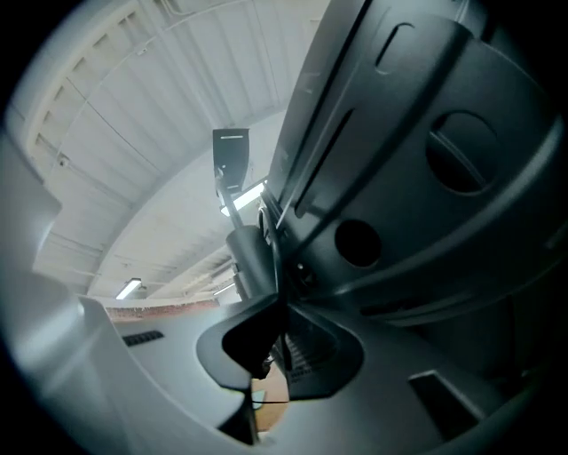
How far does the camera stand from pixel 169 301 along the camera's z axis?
324.8 cm

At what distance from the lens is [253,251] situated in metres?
0.151

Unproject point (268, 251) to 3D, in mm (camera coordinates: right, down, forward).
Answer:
(-17, 29, 156)

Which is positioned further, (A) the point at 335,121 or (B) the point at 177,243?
(B) the point at 177,243

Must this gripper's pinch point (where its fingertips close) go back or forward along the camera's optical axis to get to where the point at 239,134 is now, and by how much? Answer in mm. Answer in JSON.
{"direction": "forward", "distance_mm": 250}

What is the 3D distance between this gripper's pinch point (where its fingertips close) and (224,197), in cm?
28.6

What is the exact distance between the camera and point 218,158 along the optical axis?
14.69 inches

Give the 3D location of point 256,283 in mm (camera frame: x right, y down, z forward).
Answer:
(-28, 63, 140)

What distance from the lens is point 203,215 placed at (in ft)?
6.695

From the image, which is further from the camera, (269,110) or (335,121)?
(269,110)

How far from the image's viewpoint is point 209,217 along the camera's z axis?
2147 millimetres

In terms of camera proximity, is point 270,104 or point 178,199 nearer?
point 270,104

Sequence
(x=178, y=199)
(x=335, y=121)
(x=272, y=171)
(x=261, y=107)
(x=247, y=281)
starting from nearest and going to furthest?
(x=335, y=121), (x=247, y=281), (x=272, y=171), (x=261, y=107), (x=178, y=199)

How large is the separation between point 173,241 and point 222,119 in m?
2.149

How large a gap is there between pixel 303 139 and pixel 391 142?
19.2cm

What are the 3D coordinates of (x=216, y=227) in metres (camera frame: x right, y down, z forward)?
(-1.291, 0.018, 2.446)

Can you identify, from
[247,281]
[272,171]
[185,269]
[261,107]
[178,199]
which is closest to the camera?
[247,281]

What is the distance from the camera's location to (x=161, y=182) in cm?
122.8

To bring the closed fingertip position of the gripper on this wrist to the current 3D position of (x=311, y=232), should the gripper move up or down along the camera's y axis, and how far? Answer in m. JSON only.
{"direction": "up", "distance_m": 0.048}

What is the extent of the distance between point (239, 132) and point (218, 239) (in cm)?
277.3

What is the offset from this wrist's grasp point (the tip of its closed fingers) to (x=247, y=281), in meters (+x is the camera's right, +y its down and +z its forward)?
(-0.034, 0.010, 0.038)

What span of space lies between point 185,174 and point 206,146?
1.377 feet

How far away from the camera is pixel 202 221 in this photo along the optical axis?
7.019 feet

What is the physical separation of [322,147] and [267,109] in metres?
1.838

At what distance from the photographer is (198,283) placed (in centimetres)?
382.7

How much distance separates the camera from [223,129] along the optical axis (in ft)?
1.045

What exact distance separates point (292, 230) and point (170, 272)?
3.959m
